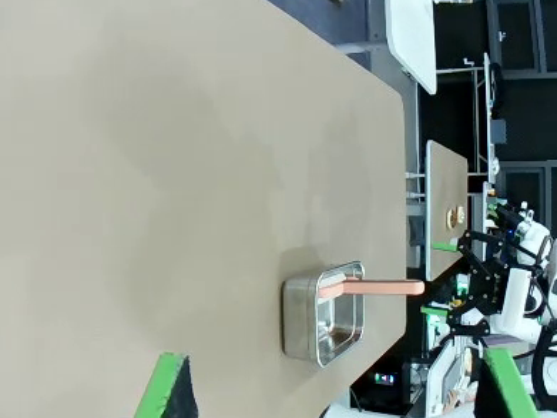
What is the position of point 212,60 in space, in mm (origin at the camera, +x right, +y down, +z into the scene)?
(-71, -156, 529)

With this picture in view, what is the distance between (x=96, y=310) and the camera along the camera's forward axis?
1.271ft

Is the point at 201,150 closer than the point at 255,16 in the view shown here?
Yes

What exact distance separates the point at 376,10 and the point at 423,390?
1620mm

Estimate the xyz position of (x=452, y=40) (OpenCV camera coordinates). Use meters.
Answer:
(1.641, -1.630, 4.594)

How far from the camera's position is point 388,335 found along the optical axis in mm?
1093

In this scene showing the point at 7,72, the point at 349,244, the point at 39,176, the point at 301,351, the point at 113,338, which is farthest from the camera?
the point at 349,244

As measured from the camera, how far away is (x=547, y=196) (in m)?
4.150

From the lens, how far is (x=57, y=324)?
353 mm

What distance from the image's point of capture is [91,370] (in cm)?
37.8

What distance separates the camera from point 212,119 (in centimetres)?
53.1

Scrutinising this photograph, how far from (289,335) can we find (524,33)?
4.615 meters

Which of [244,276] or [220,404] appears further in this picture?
[244,276]

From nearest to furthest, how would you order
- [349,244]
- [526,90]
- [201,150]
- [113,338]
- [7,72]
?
1. [7,72]
2. [113,338]
3. [201,150]
4. [349,244]
5. [526,90]

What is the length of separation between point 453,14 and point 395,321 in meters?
4.307

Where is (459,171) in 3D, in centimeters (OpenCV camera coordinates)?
(97.0, -20.3, 266.3)

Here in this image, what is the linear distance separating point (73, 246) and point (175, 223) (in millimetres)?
126

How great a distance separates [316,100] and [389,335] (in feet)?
1.904

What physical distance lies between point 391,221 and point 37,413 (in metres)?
0.886

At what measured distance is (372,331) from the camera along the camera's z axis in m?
0.985

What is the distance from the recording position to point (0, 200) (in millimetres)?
313

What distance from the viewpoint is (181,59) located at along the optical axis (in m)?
0.483

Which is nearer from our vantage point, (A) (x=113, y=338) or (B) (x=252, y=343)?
(A) (x=113, y=338)
